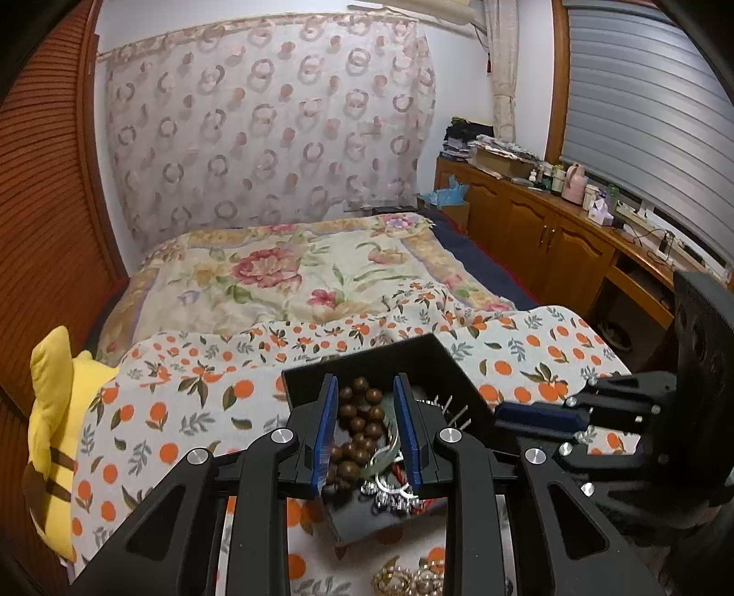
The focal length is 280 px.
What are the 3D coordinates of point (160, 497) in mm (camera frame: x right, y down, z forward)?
(-53, 48, 46)

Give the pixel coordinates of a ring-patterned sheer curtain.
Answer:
(275,129)

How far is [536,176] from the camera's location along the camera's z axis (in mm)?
1425

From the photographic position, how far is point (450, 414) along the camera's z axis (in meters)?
0.21

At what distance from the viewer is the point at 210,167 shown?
1.46 metres

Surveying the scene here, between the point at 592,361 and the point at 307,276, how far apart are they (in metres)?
0.84

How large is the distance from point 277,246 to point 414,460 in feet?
3.70

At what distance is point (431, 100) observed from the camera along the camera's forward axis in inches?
63.49

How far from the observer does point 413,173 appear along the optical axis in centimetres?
194.9

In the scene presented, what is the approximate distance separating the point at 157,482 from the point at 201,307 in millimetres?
707

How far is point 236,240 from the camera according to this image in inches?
43.86

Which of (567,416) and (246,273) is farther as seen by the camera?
(246,273)

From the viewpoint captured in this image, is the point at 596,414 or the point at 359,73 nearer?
the point at 596,414

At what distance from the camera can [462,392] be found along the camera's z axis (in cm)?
20.3

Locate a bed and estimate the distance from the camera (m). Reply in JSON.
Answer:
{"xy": [294, 275], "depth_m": 0.931}

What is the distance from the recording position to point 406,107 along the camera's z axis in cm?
160.2

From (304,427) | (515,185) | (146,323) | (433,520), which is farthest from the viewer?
(515,185)

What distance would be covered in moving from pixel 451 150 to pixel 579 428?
2251mm

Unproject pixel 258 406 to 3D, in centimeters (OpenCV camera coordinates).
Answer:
(-9.8, 8.6, 23.2)

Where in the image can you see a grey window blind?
[642, 106]
